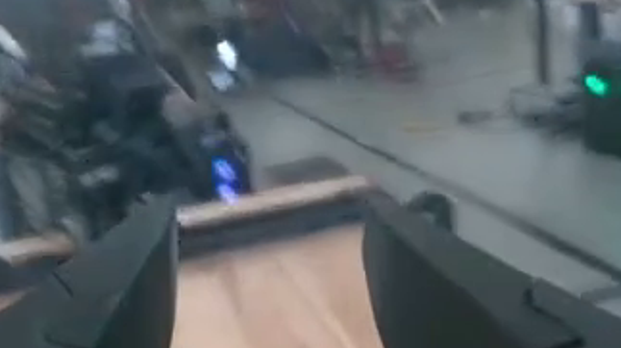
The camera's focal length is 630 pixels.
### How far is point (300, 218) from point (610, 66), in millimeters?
3020 mm.

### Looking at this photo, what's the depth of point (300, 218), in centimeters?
87 cm.

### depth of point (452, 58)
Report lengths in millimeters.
4497 mm.

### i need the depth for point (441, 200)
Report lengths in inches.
33 in.

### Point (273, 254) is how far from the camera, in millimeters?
803 mm.

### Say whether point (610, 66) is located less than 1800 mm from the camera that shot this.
Nope.

